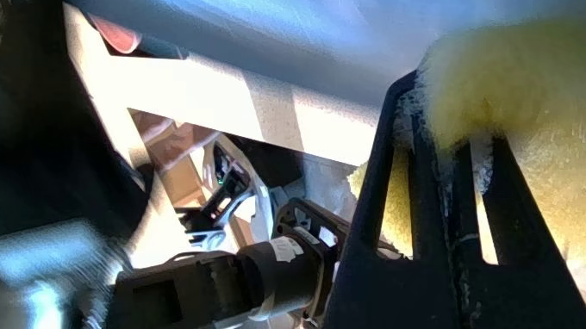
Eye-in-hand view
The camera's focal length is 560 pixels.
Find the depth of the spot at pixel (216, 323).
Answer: Roughly 57.3 centimeters
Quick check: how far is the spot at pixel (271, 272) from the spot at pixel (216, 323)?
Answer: Roughly 8.8 centimeters
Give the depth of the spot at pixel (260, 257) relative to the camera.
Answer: Roughly 64.3 centimeters
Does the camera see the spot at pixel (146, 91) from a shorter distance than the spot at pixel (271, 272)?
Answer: No
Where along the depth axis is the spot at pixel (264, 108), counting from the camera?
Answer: Roughly 61.3 centimeters
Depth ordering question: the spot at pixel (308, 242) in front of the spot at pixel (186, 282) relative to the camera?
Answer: No
